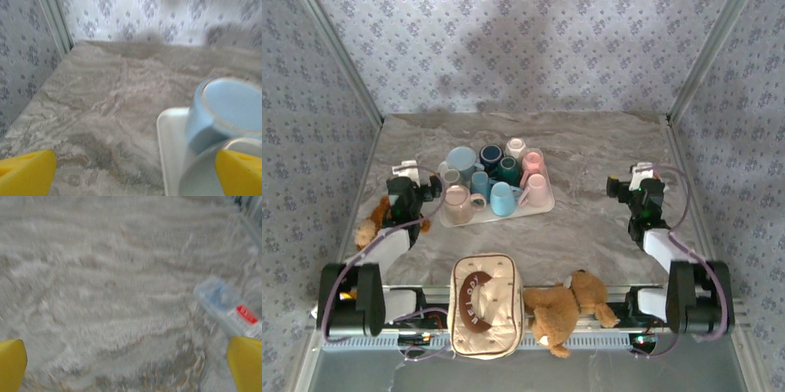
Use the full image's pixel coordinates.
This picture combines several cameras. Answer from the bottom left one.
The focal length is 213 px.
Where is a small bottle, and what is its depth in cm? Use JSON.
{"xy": [228, 309], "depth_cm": 24.1}
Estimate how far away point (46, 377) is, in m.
0.206
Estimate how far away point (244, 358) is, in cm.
8.1
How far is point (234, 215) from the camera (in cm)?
40.4
